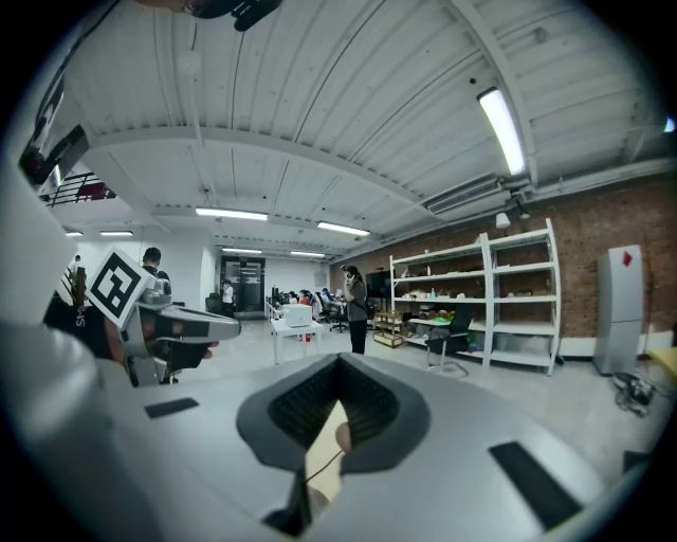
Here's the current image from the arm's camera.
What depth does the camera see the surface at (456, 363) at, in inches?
about 74.3 in
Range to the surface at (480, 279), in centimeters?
about 224.3 cm
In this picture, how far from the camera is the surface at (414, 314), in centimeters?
about 333.9 cm
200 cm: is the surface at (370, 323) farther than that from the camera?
yep
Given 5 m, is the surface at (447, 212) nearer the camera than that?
yep
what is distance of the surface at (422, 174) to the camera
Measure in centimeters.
about 194.9 cm
